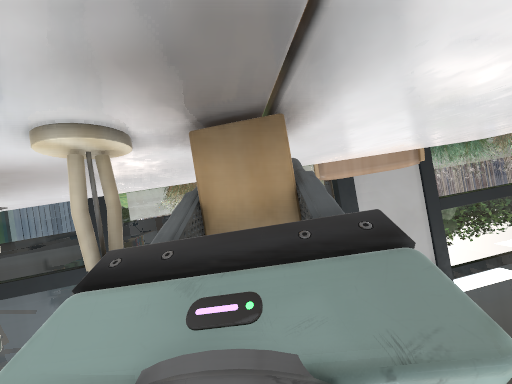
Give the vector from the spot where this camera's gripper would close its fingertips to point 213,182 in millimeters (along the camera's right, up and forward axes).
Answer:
(-24, -7, -55)

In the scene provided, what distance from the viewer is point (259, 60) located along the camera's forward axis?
85mm

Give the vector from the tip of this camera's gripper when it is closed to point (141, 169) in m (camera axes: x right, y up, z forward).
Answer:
(-0.148, 0.016, 0.074)

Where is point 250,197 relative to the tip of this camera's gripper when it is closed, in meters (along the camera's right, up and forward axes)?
(0.001, -0.017, -0.057)

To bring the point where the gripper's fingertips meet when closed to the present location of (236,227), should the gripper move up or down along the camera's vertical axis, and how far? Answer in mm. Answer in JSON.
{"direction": "down", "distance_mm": 37}

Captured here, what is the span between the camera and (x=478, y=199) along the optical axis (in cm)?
118.1

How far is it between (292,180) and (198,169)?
0.063 metres

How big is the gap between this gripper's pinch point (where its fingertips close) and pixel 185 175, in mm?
229

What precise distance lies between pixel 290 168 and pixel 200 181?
60 mm

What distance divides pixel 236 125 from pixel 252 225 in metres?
0.067

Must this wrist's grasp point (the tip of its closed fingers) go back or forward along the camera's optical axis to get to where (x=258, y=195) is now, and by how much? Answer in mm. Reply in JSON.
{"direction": "back", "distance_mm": 57}

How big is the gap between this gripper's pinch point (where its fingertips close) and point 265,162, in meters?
0.059

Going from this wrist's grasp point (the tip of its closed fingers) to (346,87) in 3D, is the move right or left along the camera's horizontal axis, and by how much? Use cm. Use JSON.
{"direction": "right", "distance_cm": 6.2}

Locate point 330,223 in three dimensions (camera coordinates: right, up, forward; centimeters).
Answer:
(2.7, -1.1, 7.1)

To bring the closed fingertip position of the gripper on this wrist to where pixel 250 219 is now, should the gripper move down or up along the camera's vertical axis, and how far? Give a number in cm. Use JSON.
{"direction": "down", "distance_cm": 3.2}

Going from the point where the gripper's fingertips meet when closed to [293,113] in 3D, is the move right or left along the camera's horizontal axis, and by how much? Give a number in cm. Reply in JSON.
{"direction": "right", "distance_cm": 3.4}

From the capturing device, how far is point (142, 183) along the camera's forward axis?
0.384 m

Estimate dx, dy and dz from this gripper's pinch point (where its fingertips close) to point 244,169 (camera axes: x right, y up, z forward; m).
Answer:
(-0.003, 0.001, -0.057)

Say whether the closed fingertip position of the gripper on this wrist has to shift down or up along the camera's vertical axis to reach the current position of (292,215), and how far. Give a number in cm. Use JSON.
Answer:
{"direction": "down", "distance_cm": 2.9}

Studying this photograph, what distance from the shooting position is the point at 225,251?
68 millimetres
